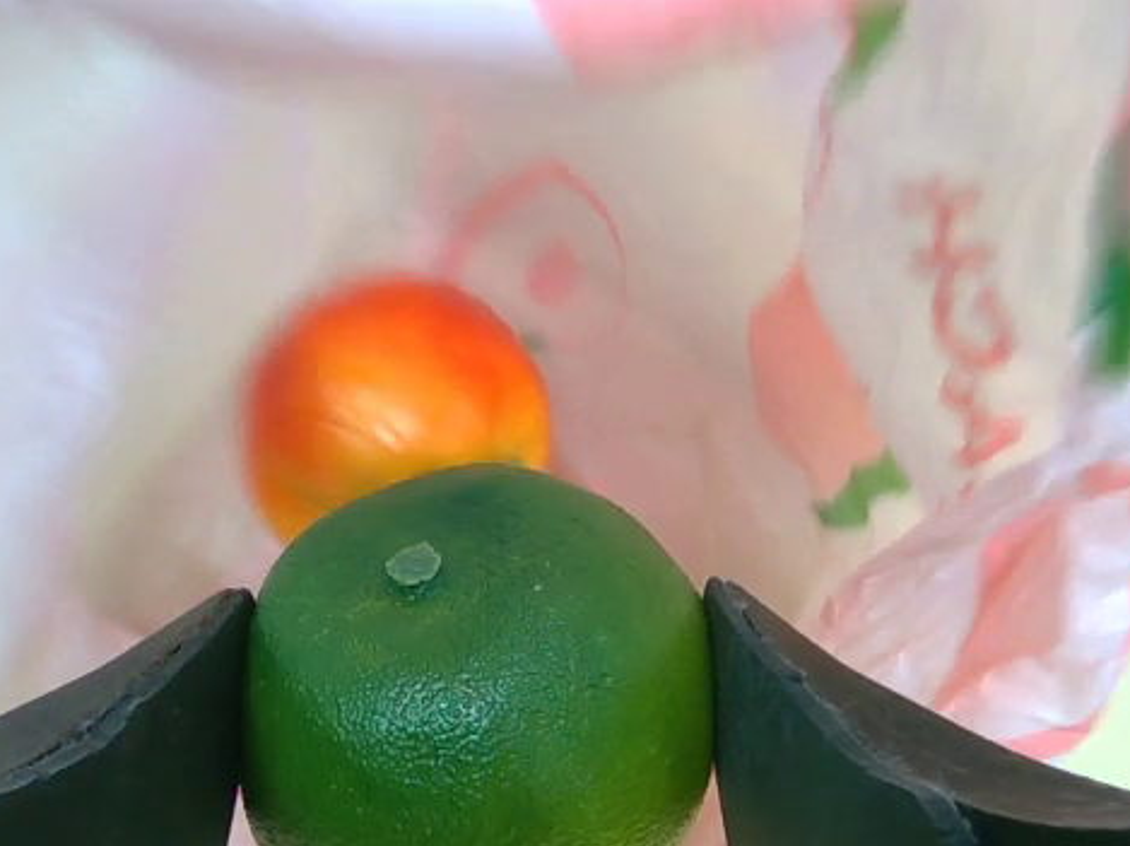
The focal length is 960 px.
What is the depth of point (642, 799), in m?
0.12
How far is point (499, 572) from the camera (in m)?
0.12
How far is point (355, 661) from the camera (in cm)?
11.9
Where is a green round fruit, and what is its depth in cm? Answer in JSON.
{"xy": [480, 750], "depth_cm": 11.2}
